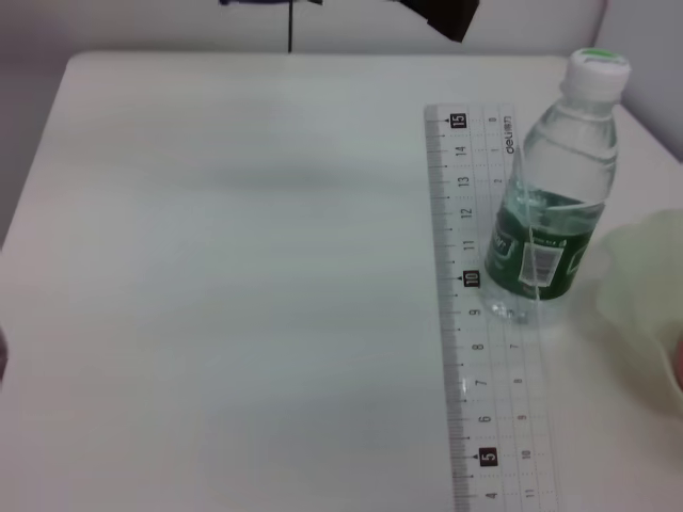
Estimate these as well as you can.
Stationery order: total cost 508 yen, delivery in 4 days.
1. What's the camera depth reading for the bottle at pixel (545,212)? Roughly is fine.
15 inches
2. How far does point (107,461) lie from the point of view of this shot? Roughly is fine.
13 inches
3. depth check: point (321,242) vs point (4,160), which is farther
point (4,160)
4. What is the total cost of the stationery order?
The total cost is 508 yen.
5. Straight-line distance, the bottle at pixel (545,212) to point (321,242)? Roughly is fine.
7 inches
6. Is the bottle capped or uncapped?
Capped
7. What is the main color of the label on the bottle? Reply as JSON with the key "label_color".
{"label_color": "green"}
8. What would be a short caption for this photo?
Water bottle and ruler on a white table
